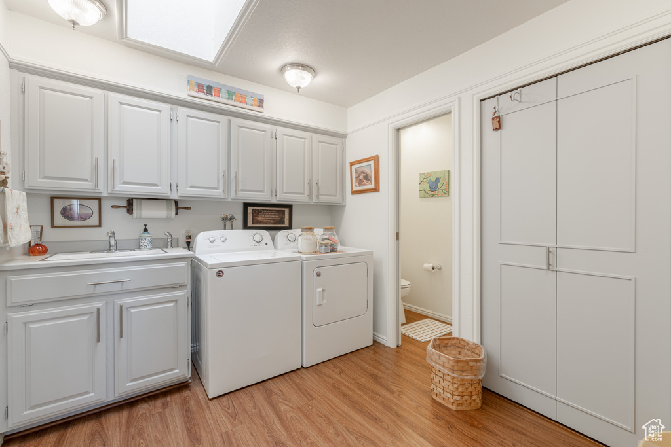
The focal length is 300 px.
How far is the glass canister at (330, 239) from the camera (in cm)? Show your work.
Edge pixels: (329, 226), (329, 252)
Real size ≈ 23.1 cm
Size in pixels = 252 - 226 = 26 px
Distance from the camera = focal length · real size / size in pixels = 300 · 23.1 / 26 = 266.5 cm
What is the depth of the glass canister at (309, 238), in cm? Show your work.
Edge pixels: (307, 226), (307, 253)
Real size ≈ 23.4 cm
Size in pixels = 253 - 226 = 27 px
Distance from the camera = focal length · real size / size in pixels = 300 · 23.4 / 27 = 260.0 cm
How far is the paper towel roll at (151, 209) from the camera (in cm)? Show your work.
Edge pixels: (132, 208), (175, 208)
Real size ≈ 33.9 cm
Size in pixels = 175 - 132 = 43 px
Distance from the camera = focal length · real size / size in pixels = 300 · 33.9 / 43 = 236.5 cm
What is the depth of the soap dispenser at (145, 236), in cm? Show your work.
Edge pixels: (145, 223), (145, 249)
Real size ≈ 20.1 cm
Size in pixels = 249 - 223 = 26 px
Distance from the camera = focal length · real size / size in pixels = 300 · 20.1 / 26 = 231.9 cm
